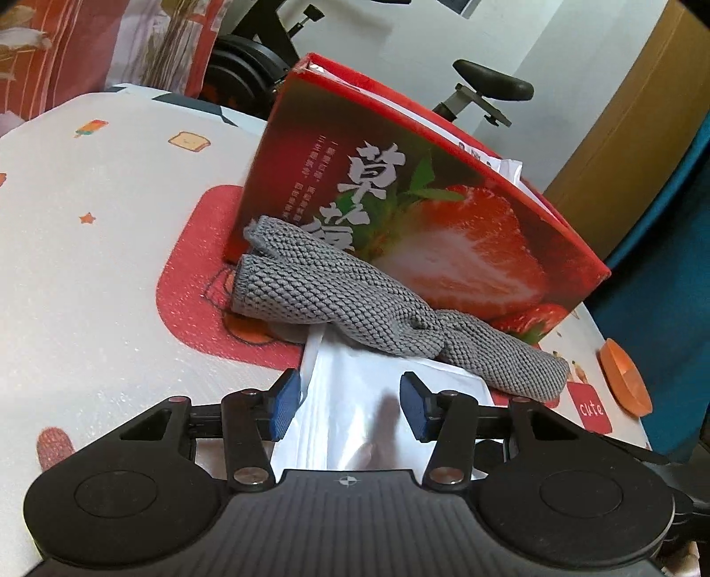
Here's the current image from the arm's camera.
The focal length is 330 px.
(1) Can you estimate how far the point at (196, 395) is from the point at (517, 229)?
(a) 214 mm (b) 419 mm
Solution: a
(2) Does the point at (278, 77) fall at a range of less than 500 mm from the camera?
(a) Yes (b) No
Solution: b
(3) Is the point at (467, 329) nearer than 400 mm to the camera or not?
(a) No (b) Yes
Solution: b
(4) between the point at (196, 395) and the point at (426, 195) which is further from camera
(a) the point at (426, 195) (b) the point at (196, 395)
Solution: a
(5) which is deeper the point at (307, 358) or the point at (495, 358)
(a) the point at (307, 358) (b) the point at (495, 358)
Solution: b
(6) Find the distance between the point at (517, 229) and the camera.
(a) 686 mm (b) 199 mm (c) 370 mm
Solution: b
